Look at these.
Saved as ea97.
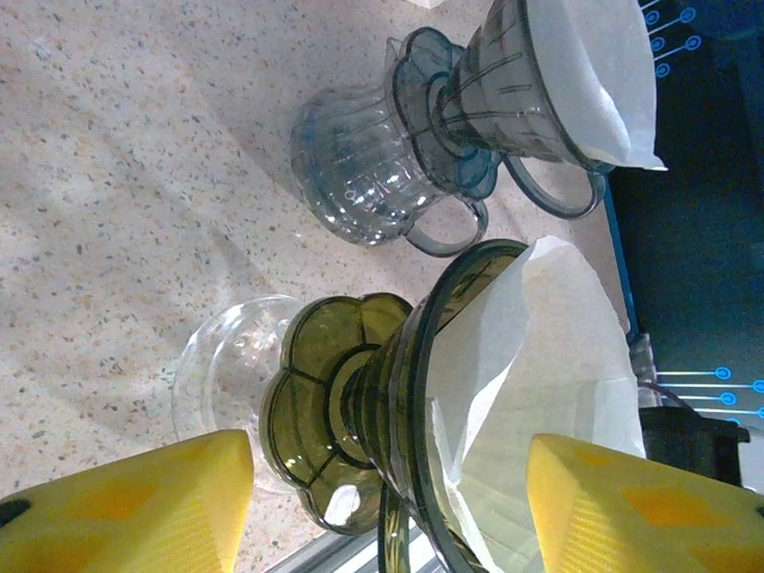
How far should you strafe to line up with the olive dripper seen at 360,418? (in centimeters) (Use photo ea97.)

Close to 1.0 centimeters to the left.

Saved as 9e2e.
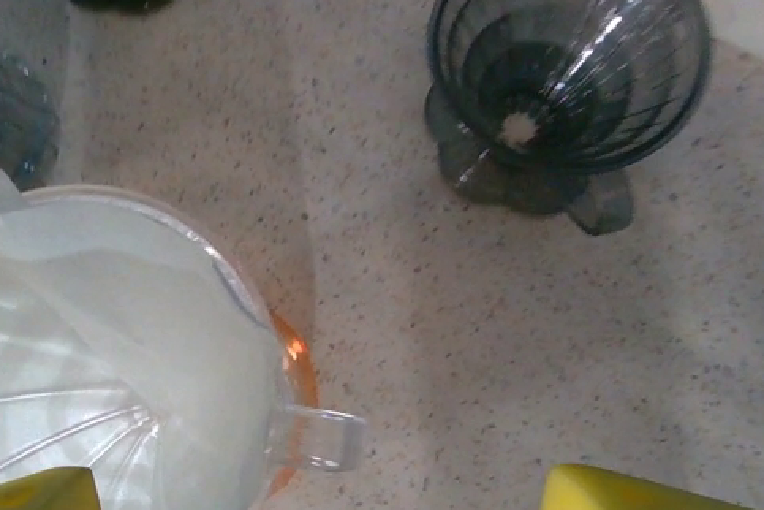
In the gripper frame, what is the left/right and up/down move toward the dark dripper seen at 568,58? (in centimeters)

It needs 11.5 centimeters to the right and 3.4 centimeters up.

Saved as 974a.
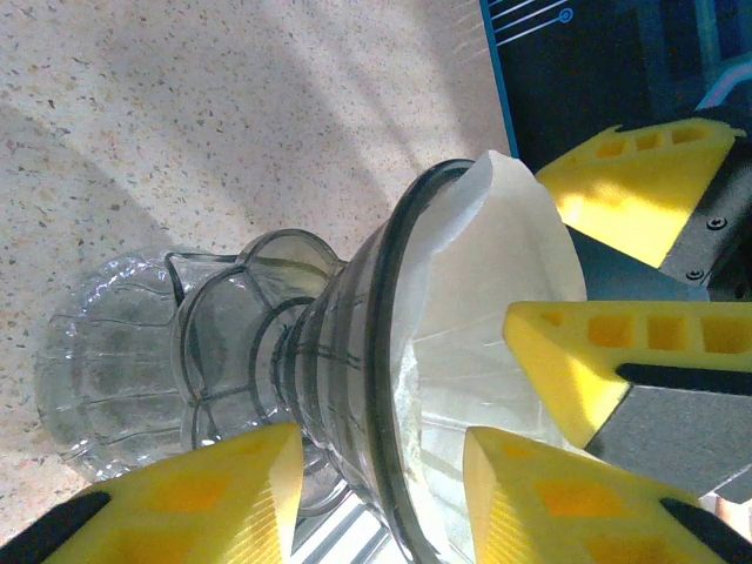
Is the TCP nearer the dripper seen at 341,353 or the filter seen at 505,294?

the dripper

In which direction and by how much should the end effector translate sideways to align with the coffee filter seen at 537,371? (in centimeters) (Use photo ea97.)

Around 5.5 centimeters to the right.

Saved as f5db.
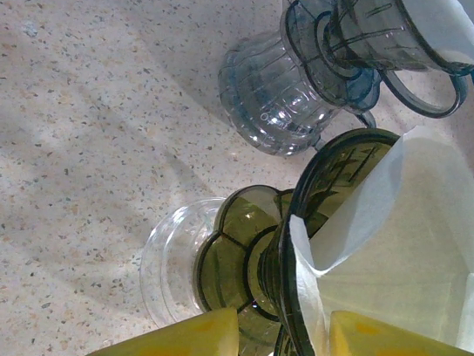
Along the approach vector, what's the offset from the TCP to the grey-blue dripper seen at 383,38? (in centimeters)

12.9 centimeters ahead.

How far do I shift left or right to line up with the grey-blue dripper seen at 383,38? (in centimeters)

Estimate: 5.1 centimeters to the right.

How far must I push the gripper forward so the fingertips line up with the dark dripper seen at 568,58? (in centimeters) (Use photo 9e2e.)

Roughly 22.5 centimeters ahead of the tips.

